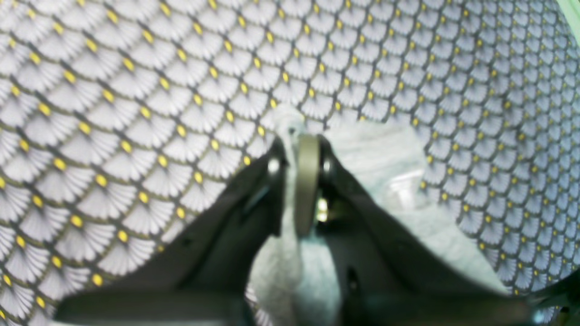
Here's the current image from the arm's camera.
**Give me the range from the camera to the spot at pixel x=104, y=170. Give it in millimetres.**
Roughly 161 millimetres.

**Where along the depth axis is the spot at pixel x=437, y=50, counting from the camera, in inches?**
Roughly 10.7 inches.

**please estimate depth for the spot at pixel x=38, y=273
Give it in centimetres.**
Roughly 14.3 centimetres.

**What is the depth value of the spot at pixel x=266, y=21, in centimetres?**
Roughly 21.4 centimetres.

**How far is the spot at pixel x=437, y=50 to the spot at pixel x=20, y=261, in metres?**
Roughly 0.393 metres.

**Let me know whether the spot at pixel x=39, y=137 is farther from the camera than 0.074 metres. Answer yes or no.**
Yes.

